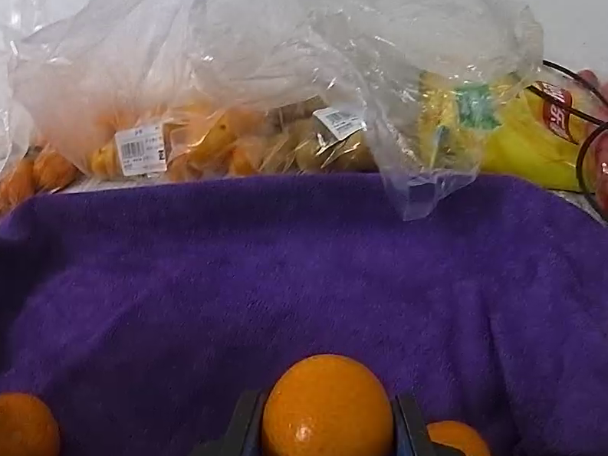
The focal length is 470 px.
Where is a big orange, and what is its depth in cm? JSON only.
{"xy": [328, 428], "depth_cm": 9.8}
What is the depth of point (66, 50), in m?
0.147
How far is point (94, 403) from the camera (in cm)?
20.3
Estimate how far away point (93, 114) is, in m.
0.308
